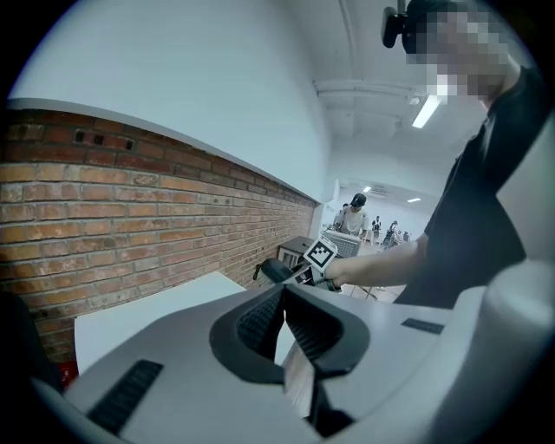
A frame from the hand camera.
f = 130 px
Estimate how far from the lens point <216, 135> is.
Answer: 446 mm
how far apart point <279, 103> and point <278, 278>
Answer: 1050 mm
Give me the depth of point <310, 130>.
Answer: 1342 mm
From where this photo was taken, how far away is point <267, 235>?
Answer: 1300 mm
Would you say point <338, 146> lies more than 2000 mm from where the camera is?
Answer: yes
Please compute the straight-line distance between point <267, 235> and point <338, 146>.
Answer: 2744 mm
Distance to point <279, 103> exceeds distance to point <299, 329> by how much?
Answer: 643 mm
How far into the scene is point <278, 278>, counting from the camera?
Answer: 368 mm
